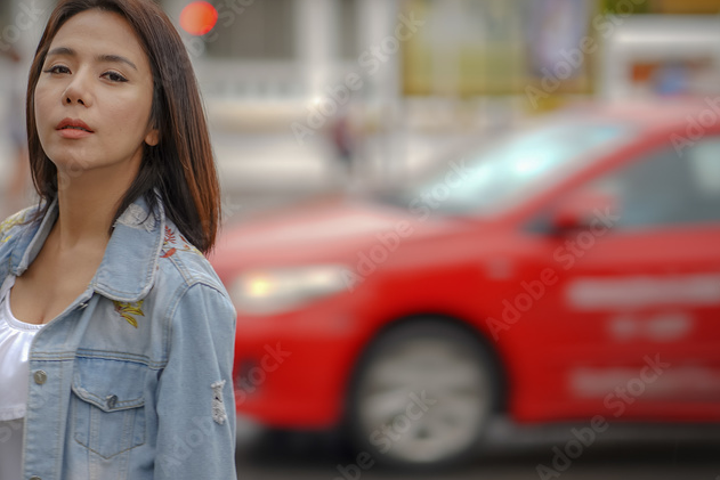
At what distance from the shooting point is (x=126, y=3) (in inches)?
84.8

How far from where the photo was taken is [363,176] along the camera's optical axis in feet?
79.7

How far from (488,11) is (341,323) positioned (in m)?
26.3

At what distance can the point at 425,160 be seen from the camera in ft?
91.6

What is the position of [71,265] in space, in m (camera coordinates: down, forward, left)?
(0.05, 2.23, 0.52)

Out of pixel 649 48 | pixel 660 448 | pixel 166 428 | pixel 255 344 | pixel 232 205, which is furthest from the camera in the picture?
pixel 649 48

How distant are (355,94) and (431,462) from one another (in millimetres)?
22734

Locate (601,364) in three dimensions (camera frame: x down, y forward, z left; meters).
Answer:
(0.60, 6.14, -1.17)

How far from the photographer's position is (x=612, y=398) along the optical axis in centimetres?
618

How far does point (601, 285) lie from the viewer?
612 cm

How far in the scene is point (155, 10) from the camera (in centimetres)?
219

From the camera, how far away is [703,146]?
257 inches

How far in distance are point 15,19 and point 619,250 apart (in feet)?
74.4

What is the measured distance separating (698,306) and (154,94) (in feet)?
14.9

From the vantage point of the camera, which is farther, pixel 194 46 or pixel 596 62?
pixel 596 62

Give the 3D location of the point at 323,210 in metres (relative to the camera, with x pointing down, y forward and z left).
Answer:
(-0.16, 6.93, 0.20)

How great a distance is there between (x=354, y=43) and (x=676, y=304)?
2419cm

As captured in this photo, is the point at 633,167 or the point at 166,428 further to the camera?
the point at 633,167

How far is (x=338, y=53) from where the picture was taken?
97.2 feet

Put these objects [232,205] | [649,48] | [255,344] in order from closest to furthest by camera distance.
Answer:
[255,344] < [232,205] < [649,48]

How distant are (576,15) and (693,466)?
19.1 m

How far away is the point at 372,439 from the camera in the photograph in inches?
236
